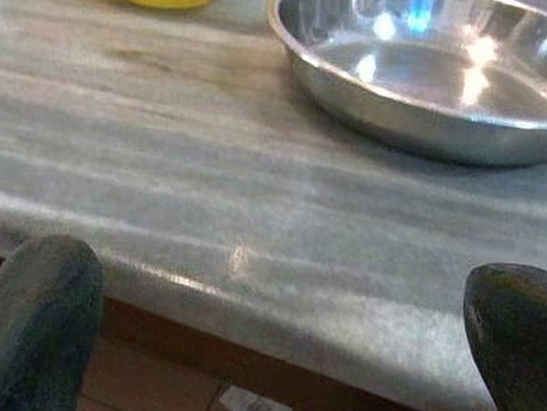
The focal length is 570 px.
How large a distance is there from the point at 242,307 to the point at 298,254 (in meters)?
0.025

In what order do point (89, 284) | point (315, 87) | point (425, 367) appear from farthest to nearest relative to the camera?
point (315, 87) → point (425, 367) → point (89, 284)

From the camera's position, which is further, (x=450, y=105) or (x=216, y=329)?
(x=450, y=105)

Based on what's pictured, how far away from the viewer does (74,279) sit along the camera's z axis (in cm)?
8.4

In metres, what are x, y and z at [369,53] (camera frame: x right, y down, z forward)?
(0.047, -0.074, 0.283)

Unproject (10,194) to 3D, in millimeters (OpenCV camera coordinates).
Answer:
(-83, -4, 176)

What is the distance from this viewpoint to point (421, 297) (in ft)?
0.538

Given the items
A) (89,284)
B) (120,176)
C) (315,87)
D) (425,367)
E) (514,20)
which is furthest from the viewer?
(514,20)

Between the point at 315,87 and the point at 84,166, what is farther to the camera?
the point at 315,87

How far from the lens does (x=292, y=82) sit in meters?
0.262

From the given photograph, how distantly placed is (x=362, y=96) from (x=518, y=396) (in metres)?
0.146

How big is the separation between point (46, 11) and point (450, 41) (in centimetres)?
20.7

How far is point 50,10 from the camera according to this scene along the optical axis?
0.296 meters

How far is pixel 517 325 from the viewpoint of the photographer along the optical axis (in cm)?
8.6

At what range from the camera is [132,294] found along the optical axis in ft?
0.545

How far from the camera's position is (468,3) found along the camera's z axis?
11.70 inches

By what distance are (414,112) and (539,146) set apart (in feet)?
0.165

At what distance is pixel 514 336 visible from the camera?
86 millimetres

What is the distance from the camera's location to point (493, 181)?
21.8 cm

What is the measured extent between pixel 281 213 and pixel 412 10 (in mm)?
168

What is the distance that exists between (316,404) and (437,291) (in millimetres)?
49

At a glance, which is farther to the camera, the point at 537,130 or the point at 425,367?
the point at 537,130

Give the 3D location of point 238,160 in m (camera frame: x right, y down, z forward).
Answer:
(-0.013, -0.016, 0.207)
